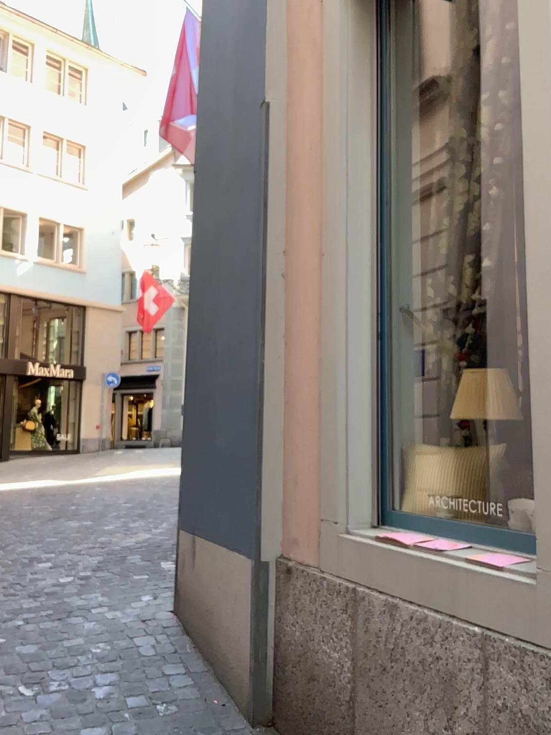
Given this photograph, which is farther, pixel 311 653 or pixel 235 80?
pixel 235 80

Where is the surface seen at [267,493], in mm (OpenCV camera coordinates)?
(-32, 489, 3069)

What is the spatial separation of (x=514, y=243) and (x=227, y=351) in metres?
1.39

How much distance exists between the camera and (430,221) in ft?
9.74

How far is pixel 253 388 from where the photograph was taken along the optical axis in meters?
3.24

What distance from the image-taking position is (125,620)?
3.95 m

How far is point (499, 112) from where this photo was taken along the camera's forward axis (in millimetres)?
2774

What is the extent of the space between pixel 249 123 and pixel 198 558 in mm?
1979

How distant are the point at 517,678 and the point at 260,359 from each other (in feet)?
5.39

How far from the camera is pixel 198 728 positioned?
2.92 meters

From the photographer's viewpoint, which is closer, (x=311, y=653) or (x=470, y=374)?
(x=470, y=374)

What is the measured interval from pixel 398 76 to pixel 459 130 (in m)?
0.32

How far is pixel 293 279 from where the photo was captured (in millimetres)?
3038

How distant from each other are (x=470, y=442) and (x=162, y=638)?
74.3 inches

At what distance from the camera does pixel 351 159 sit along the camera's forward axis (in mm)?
2838

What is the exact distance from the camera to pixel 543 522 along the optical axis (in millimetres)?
1807

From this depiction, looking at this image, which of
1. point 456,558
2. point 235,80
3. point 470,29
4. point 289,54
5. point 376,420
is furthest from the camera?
point 235,80

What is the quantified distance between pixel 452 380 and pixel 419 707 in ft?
3.77

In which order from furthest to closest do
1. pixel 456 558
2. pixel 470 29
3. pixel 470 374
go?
1. pixel 470 29
2. pixel 470 374
3. pixel 456 558

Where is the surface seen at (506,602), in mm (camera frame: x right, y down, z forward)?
(551, 559, 1902)

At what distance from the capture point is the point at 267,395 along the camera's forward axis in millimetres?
3098

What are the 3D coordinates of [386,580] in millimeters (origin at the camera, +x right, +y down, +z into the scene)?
(335, 638, 2384)
